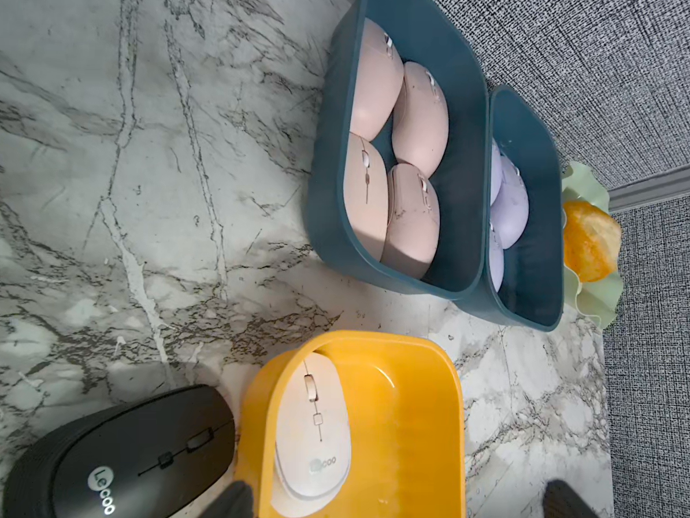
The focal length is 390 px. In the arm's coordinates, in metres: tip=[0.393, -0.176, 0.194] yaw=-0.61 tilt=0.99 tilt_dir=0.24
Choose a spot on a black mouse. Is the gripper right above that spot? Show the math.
Black mouse: pixel (122, 466)
Where the gripper would land: (182, 428)
Gap right in the image: about -0.025 m
Gap up in the image: about -0.013 m
Image right, in the arm's axes = (cos(yaw), sin(yaw)) = (cos(-0.61), sin(-0.61)) = (0.820, -0.573)
Image up, in the arm's axes = (-sin(yaw), cos(yaw)) = (0.573, 0.820)
Move = gap right * image right + gap up * image up = -0.025 * (0.820, -0.573) + (-0.013) * (0.573, 0.820) = (-0.028, 0.004) m
Goal = tip + move = (0.393, -0.176) + (-0.028, 0.004) = (0.365, -0.172) m
Distance to move = sqrt((-0.028)^2 + 0.004^2) = 0.028 m
Lined up (within 0.02 m)? 0.028 >= 0.02, so no
